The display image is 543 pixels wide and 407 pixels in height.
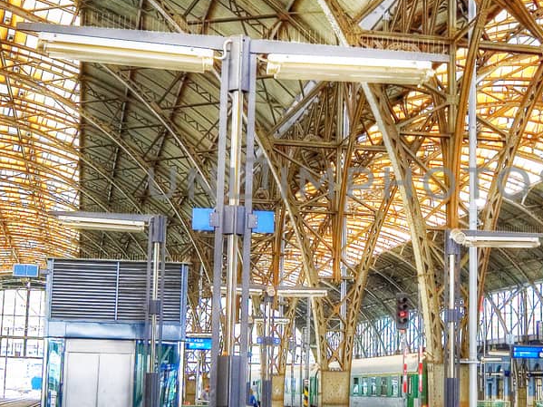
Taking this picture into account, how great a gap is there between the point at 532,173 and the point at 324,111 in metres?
23.9

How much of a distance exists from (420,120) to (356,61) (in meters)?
24.9

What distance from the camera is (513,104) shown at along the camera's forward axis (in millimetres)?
40548

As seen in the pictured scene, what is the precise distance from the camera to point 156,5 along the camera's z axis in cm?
2825

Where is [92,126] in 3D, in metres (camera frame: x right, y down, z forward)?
(-7.51, -3.27, 47.13)

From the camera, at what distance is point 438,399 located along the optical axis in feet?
72.9

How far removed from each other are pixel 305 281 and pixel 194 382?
42.1 meters

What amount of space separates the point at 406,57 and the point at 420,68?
227 millimetres

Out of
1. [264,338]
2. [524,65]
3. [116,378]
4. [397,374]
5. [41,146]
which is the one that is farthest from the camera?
[41,146]

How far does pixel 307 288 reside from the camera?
2833 cm

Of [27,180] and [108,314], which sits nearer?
[108,314]

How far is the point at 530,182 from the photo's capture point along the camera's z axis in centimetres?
5115

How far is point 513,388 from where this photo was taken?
50446mm

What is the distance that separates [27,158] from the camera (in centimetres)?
6141

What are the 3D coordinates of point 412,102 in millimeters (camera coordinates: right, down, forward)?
(5092, -3643, 39438)

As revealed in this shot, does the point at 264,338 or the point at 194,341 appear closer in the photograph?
the point at 264,338

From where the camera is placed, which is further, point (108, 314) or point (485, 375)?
point (485, 375)

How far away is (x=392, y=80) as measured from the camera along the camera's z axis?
9930 mm

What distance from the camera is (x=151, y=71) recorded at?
127 ft

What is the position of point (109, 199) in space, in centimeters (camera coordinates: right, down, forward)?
(-916, -22, 6335)

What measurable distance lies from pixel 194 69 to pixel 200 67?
13.9 inches

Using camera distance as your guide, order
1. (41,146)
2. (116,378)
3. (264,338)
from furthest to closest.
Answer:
1. (41,146)
2. (264,338)
3. (116,378)

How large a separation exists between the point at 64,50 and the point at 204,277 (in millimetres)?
47765
